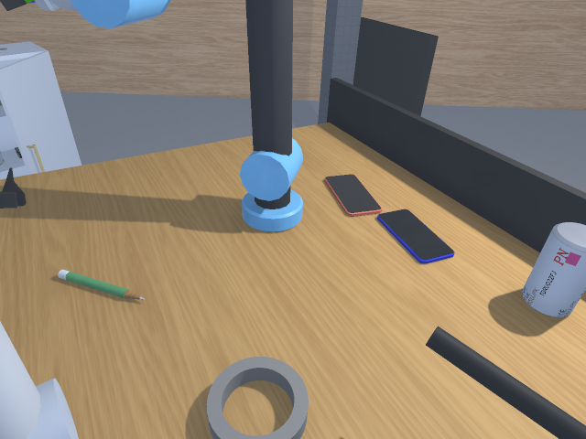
Guess how far the can at pixel (558, 272) is from the lens. Use mm.
Answer: 523
Tell which is farther away: the spot at (252, 372) or the phone at pixel (416, 236).
Answer: phone at pixel (416, 236)
Tell which is farther away: the spot at (92, 145) or the spot at (299, 133).
Answer: spot at (92, 145)
How far away from the viewer does the spot at (545, 419) sit? Use mm.
Answer: 333
